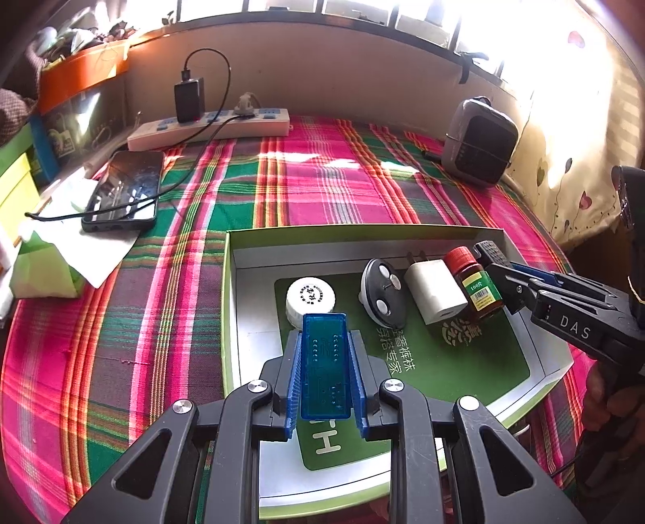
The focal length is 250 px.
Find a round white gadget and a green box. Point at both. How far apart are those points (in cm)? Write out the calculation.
Round white gadget: pixel (310, 293), depth ≈ 13.6 cm
Green box: pixel (509, 368), depth ≈ 14.0 cm
Difference across the image ≈ 16.2 cm
Depth difference = 14.0 - 13.6 = 0.4 cm
Straight-line distance = sqrt(difference across the image^2 + depth difference^2) = sqrt(16.2^2 + 0.4^2) = 16.2 cm
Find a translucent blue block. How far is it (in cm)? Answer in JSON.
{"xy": [325, 399], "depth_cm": 10.1}
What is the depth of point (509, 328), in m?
0.16
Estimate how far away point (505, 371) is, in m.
0.14
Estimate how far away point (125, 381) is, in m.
0.10
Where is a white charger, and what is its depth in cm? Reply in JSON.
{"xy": [437, 295], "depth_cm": 14.7}
